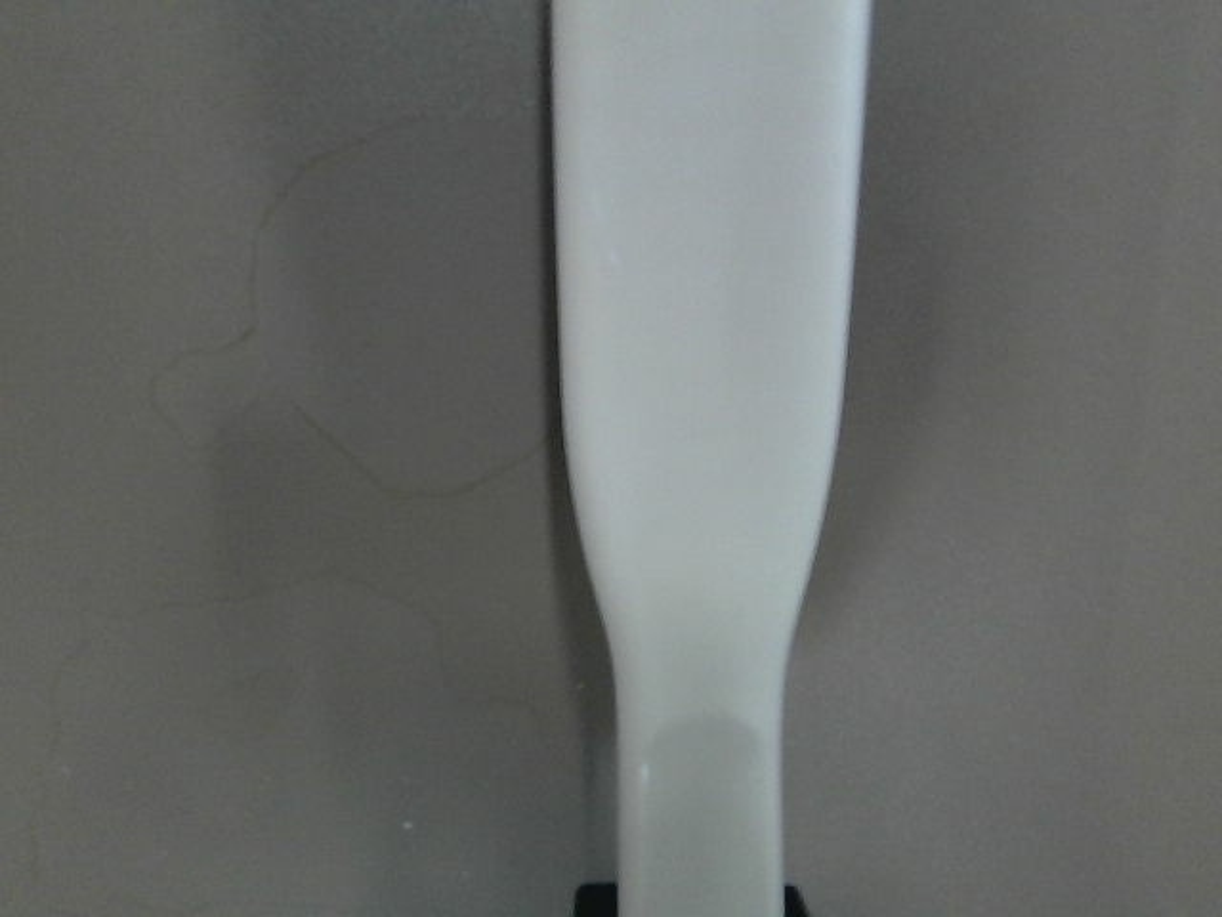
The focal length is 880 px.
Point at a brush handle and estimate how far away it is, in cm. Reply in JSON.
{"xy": [711, 113], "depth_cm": 14.1}
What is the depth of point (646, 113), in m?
0.14
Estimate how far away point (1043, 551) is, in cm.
18.6
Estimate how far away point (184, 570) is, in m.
0.18
